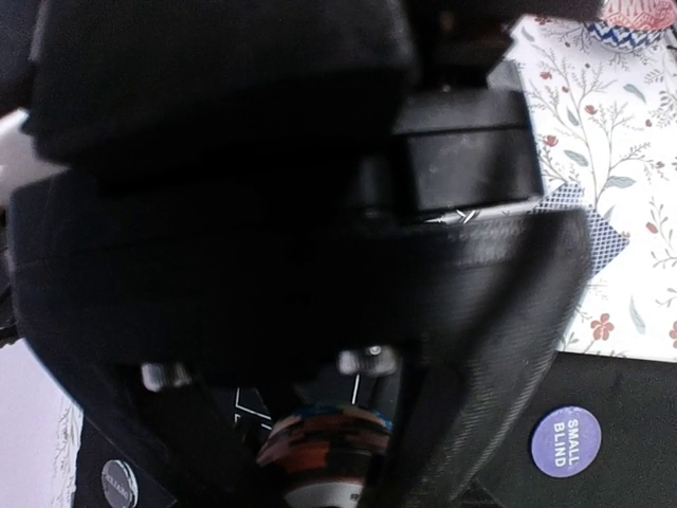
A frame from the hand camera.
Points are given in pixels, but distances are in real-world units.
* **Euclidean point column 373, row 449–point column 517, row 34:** 40.6 cm
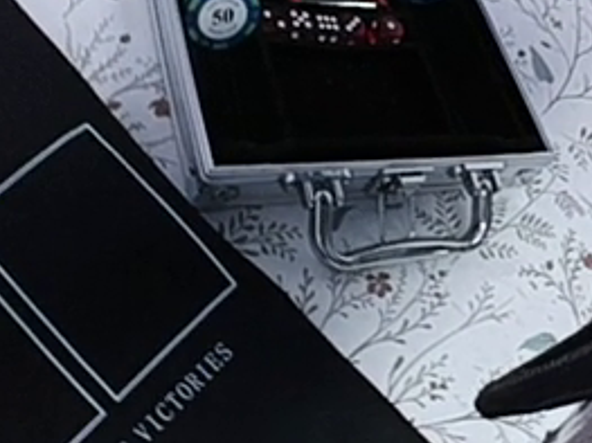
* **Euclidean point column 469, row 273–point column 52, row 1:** 26.2 cm
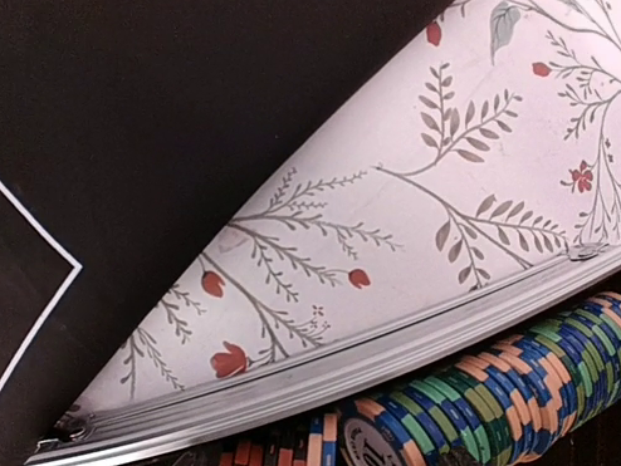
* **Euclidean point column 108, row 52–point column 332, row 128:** 7.0 cm
